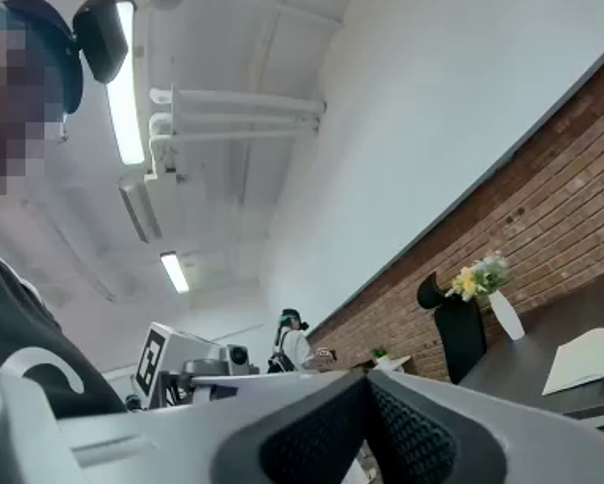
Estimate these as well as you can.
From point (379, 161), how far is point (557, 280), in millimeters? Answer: 1161
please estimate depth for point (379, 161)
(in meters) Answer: 1.379
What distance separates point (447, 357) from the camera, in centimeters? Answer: 113.3
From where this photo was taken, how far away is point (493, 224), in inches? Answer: 35.8
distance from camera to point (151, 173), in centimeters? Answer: 190.6
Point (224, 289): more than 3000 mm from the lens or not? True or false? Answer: True
